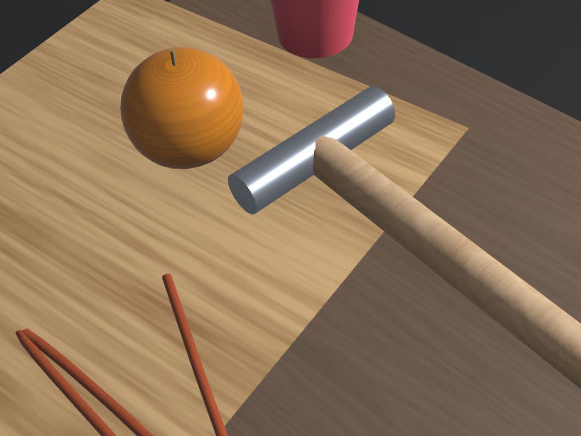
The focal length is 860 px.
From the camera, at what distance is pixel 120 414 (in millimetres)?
413

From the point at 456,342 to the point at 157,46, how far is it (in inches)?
12.01

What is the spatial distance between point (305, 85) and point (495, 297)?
211 millimetres

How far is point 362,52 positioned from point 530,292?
23.4 centimetres

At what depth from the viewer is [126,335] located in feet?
1.473

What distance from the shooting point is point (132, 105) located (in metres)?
0.485

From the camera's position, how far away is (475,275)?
1.437 feet

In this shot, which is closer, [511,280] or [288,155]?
[511,280]

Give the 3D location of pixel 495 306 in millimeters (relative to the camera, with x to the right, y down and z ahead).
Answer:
(102, 44, 431)

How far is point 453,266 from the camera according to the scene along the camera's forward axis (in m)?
0.445

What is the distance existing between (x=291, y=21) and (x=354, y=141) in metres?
0.106

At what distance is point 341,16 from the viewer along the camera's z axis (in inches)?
22.32

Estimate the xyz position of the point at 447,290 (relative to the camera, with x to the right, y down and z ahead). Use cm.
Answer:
(8.4, 3.9, 46.2)

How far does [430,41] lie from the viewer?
1657mm

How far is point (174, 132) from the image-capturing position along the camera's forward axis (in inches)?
18.88

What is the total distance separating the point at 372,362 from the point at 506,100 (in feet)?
0.702

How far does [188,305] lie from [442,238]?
0.457ft

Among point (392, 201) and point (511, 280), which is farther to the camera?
point (392, 201)

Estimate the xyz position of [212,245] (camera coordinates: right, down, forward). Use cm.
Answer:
(-4.4, 1.5, 48.6)

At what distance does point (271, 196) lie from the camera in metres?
0.490
